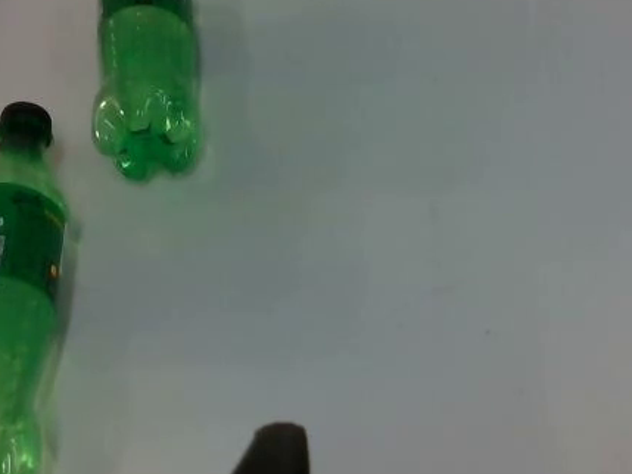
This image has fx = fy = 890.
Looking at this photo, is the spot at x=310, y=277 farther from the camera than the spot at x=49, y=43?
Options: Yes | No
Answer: No
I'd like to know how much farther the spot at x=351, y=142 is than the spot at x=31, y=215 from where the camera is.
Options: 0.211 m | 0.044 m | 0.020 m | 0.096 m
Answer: 0.096 m
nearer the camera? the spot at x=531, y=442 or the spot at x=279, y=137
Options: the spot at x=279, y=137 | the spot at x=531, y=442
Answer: the spot at x=531, y=442
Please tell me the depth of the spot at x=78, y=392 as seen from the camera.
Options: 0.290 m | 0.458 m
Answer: 0.458 m
